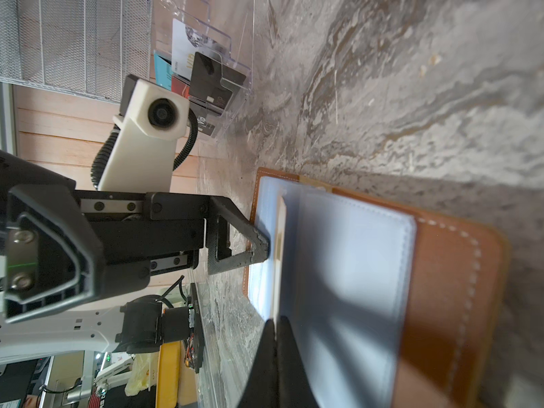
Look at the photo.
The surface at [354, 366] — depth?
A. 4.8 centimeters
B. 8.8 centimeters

B

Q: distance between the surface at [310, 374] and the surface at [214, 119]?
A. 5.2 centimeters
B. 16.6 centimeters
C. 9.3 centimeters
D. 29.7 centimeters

D

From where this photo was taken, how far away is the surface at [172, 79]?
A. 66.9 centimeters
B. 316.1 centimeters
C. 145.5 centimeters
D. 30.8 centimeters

D

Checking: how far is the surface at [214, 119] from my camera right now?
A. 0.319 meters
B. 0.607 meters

A

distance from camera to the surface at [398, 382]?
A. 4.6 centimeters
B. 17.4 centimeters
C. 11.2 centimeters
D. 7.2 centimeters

D

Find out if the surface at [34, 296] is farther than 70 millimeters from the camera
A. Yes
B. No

A

